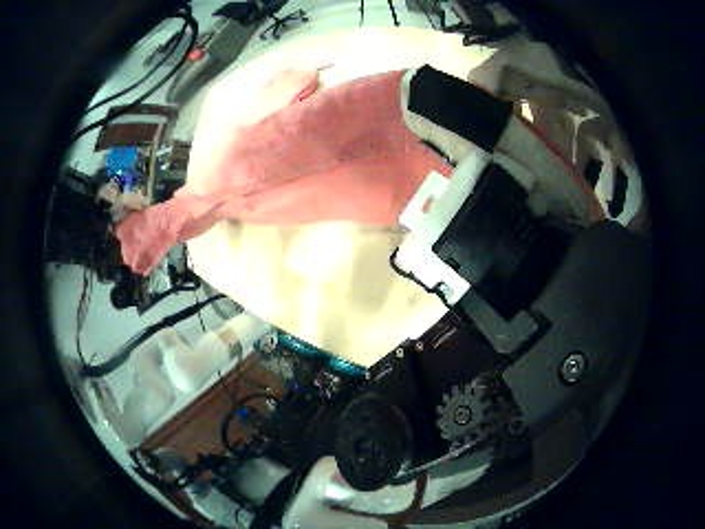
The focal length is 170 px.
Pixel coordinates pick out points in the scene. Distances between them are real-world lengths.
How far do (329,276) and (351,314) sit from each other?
0.271ft

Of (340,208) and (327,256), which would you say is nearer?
(340,208)

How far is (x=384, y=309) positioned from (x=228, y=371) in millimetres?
1759

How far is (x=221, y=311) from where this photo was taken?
1863mm

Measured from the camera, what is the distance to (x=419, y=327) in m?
0.26

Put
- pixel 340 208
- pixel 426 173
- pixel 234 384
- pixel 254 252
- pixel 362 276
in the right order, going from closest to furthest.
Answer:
pixel 426 173, pixel 340 208, pixel 362 276, pixel 254 252, pixel 234 384

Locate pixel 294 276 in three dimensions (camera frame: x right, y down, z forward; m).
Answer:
(-0.108, 0.034, 0.331)

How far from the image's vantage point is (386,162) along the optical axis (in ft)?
0.69

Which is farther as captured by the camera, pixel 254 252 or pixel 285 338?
pixel 285 338

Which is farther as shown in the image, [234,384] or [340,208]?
[234,384]

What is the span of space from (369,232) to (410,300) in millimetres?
131

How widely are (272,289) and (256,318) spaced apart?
5.84 inches

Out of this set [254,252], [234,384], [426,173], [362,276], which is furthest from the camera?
[234,384]

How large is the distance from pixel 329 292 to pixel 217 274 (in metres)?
0.41

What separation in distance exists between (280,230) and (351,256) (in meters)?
0.15

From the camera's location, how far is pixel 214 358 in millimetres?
281

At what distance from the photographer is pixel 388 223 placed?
0.767 feet

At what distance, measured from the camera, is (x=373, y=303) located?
0.932ft

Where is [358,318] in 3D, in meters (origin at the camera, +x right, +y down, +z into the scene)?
(0.021, 0.110, 0.303)

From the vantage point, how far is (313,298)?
1.072 ft

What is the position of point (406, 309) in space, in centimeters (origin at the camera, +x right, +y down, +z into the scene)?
(10.1, 8.4, 26.6)

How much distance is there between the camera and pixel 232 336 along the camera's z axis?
0.35 metres

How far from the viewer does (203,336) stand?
1.003 ft
